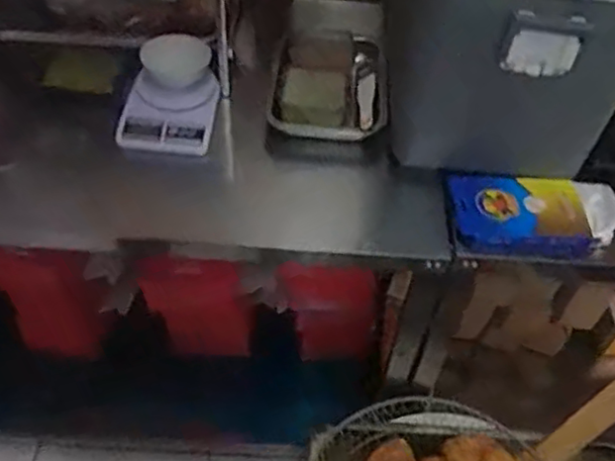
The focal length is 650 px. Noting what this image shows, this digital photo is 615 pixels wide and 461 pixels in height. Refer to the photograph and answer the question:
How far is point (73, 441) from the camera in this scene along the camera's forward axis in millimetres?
1605

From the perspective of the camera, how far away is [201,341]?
5.101 ft

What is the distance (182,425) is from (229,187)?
2.455 ft

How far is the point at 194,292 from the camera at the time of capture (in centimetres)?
149.4

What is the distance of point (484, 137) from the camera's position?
92.6cm

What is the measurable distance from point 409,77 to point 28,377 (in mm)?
1203

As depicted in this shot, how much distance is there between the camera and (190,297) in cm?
150.4

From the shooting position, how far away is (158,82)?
106.5 centimetres

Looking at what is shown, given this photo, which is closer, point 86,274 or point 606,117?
point 606,117

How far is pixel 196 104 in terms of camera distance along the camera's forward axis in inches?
42.48

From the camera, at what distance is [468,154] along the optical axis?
0.957 metres

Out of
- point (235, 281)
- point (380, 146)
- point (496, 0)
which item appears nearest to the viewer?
point (496, 0)

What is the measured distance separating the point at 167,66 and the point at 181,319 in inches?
26.47

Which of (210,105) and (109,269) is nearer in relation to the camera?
(210,105)

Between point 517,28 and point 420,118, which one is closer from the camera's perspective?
point 517,28

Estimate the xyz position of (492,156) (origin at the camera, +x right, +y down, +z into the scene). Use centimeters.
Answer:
(27.5, -11.0, 94.9)

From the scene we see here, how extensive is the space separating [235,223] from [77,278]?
57.6 centimetres

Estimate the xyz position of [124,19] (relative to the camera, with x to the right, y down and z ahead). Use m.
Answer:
(-0.323, -0.373, 1.159)

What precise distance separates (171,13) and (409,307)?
669 millimetres

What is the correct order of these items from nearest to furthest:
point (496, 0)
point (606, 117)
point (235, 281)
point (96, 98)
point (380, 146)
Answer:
point (496, 0)
point (606, 117)
point (380, 146)
point (96, 98)
point (235, 281)

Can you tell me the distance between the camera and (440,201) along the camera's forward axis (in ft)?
3.326

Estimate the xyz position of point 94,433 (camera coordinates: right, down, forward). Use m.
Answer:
(-0.518, 0.496, 1.606)

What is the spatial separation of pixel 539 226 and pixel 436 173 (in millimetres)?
181
